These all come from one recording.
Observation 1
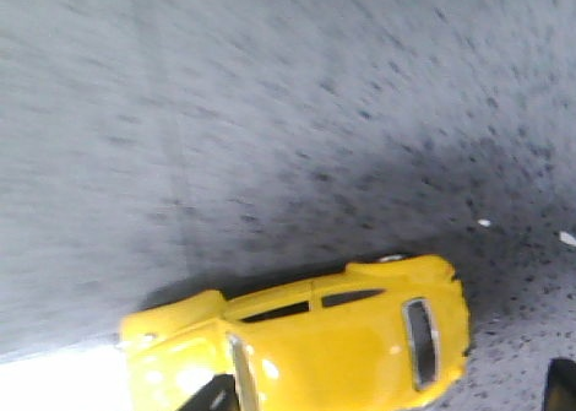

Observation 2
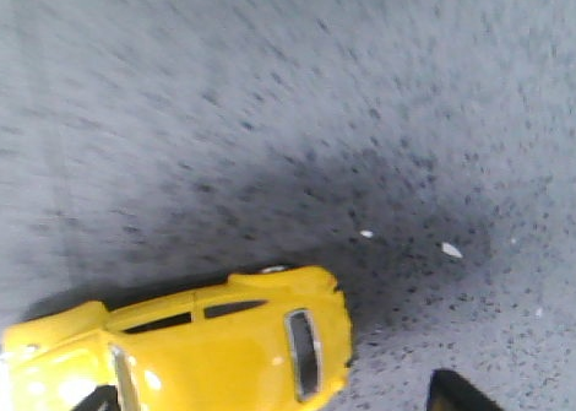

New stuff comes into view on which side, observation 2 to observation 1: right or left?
left
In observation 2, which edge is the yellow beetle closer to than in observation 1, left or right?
left
